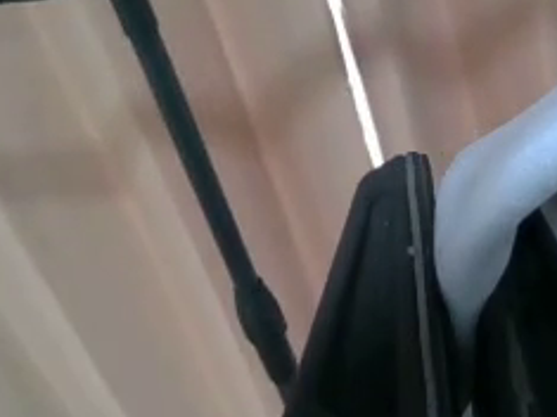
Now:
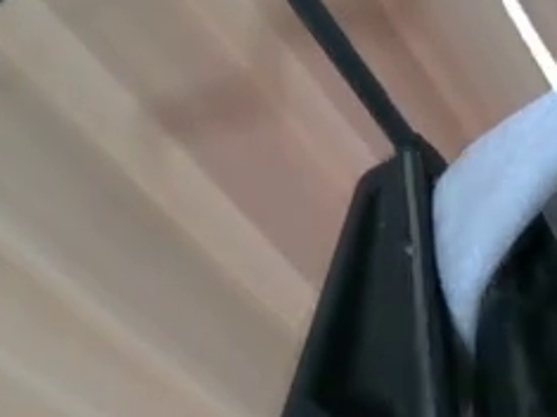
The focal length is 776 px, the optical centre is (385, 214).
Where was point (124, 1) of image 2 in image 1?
out of view
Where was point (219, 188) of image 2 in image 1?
[33, 255]
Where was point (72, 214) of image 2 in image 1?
out of view
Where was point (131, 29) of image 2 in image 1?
out of view
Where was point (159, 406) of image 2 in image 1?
out of view
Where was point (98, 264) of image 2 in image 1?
out of view
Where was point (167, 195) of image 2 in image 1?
out of view
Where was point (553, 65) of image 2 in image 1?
hidden
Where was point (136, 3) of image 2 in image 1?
out of view
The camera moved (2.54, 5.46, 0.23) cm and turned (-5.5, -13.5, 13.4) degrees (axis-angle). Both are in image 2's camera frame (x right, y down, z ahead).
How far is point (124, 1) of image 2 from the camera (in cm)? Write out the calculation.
Same point in image 1: out of view, so can't triangulate
Depth ≈ 74.1 cm
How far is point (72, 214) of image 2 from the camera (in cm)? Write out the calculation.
Same point in image 1: out of view, so can't triangulate
Depth ≈ 87.9 cm
